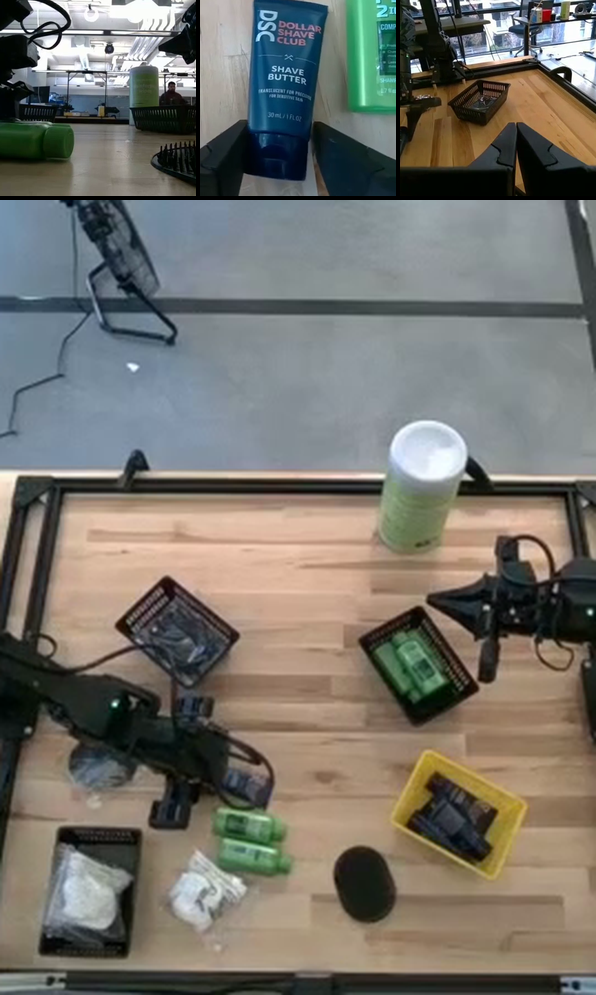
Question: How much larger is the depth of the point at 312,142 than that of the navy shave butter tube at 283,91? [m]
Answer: 0.020m

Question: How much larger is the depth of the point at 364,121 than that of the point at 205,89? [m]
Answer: 0.022m

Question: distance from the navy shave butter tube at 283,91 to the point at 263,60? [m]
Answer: 0.020m

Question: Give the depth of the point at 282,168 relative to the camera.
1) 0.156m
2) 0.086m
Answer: 2

